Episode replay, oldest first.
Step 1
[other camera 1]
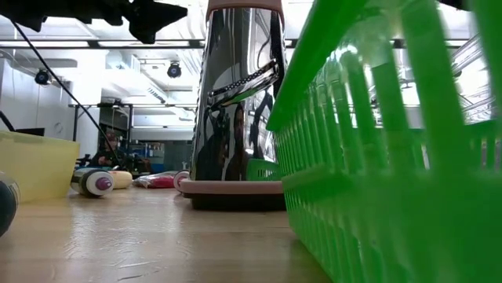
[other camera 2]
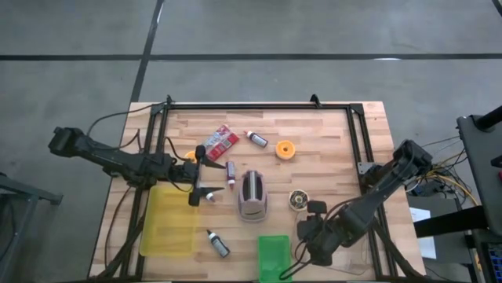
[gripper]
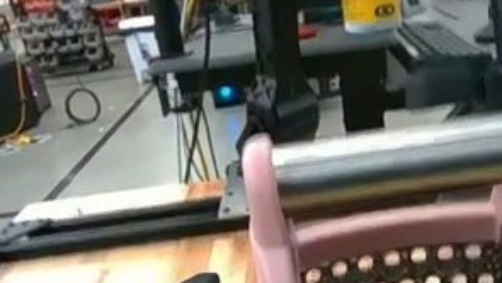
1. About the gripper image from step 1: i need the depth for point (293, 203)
18.2 centimetres
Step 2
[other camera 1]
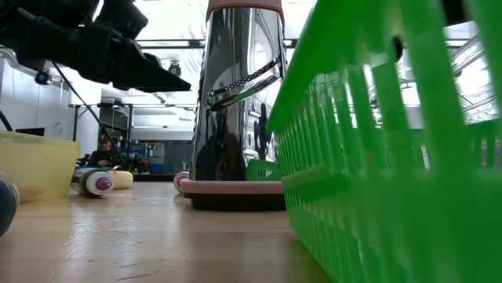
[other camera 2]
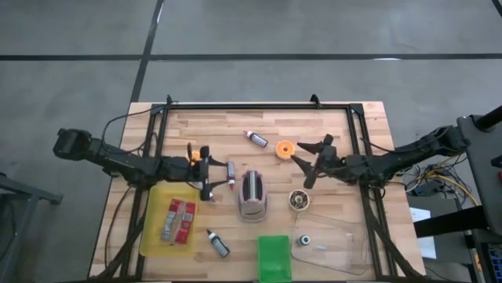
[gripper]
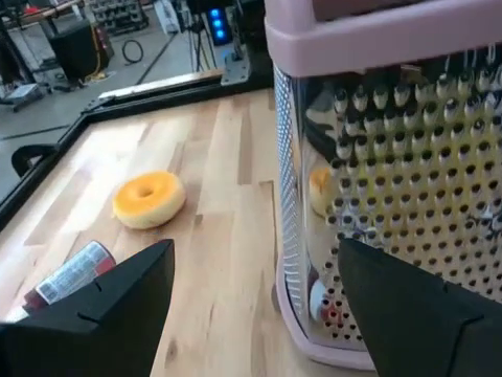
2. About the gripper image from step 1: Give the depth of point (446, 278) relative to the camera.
23.3 centimetres
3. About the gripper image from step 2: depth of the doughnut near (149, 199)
36.6 centimetres
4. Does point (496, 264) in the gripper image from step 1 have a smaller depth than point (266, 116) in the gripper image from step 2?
Yes
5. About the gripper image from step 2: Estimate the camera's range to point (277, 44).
13.1 centimetres
